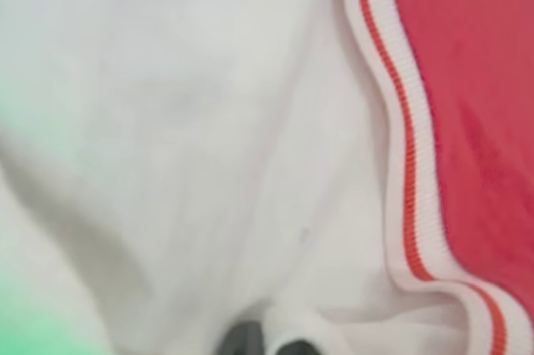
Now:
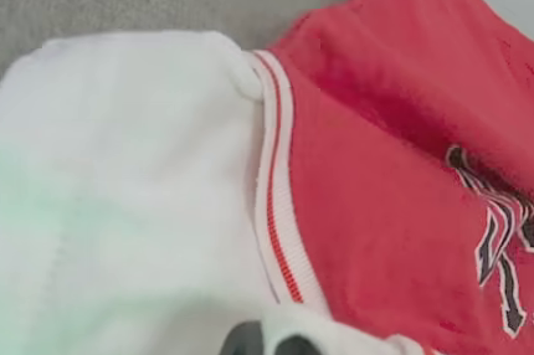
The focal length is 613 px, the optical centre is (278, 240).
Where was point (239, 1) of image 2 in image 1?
out of view
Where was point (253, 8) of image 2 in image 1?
out of view
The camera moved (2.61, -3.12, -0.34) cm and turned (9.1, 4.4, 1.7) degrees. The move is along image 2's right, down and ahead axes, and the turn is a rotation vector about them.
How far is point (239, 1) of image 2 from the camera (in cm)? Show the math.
In image 1: out of view, so can't triangulate
Estimated depth ~ 18.7 cm
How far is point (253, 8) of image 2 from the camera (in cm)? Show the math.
In image 1: out of view, so can't triangulate
Estimated depth ~ 19.2 cm
